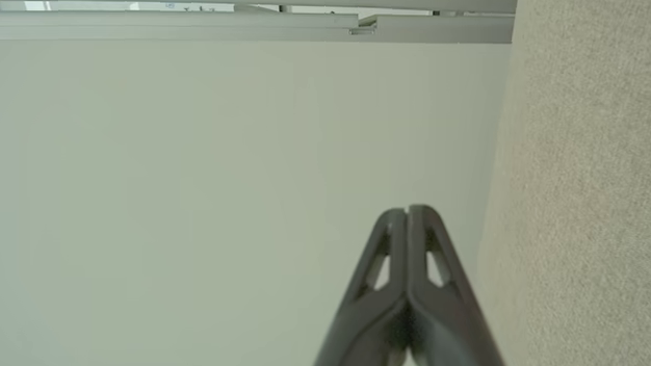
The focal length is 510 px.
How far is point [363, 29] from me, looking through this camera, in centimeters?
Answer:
Somewhere near 71.3 cm.
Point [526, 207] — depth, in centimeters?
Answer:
Somewhere near 34.2 cm.
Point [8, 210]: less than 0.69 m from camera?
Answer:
no
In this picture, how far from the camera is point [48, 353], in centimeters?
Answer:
Close to 102.2 cm.
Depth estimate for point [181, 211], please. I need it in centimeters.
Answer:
86.9 cm from the camera.
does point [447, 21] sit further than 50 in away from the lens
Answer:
no
